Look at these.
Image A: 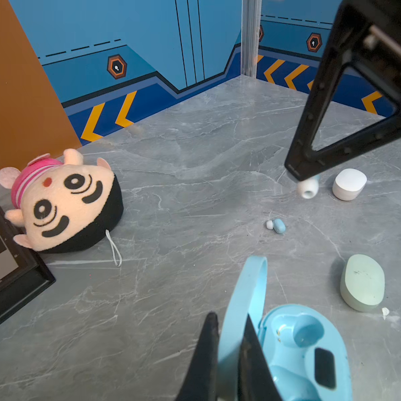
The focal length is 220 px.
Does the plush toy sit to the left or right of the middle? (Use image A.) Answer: left
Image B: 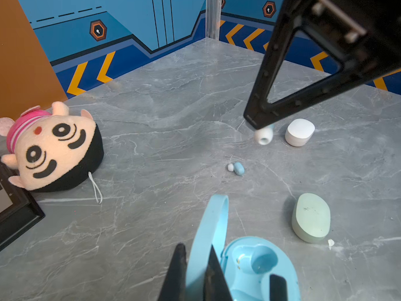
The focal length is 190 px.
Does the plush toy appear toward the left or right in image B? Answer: left
